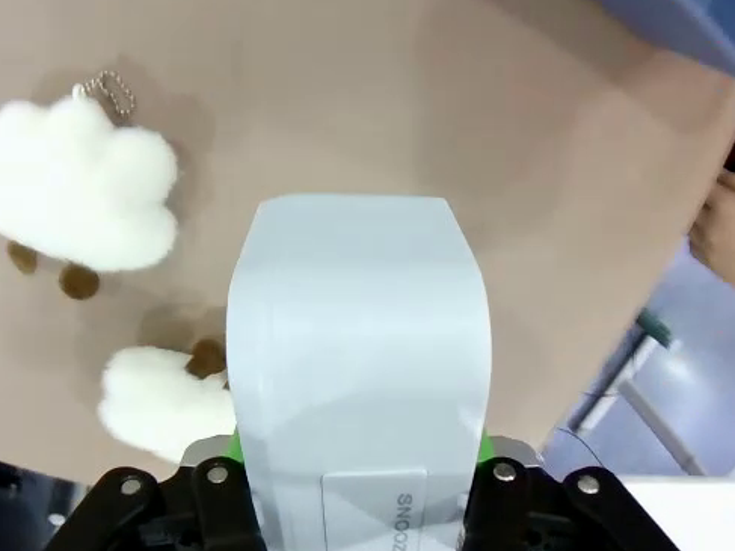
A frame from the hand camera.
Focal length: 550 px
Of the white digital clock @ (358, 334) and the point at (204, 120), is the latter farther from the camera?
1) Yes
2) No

1

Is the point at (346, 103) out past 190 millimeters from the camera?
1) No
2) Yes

2

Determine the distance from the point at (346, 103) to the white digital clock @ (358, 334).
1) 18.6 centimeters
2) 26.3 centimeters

1

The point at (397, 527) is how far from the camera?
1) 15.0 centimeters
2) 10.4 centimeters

2

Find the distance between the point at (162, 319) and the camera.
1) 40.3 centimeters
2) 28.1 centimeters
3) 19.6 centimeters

2

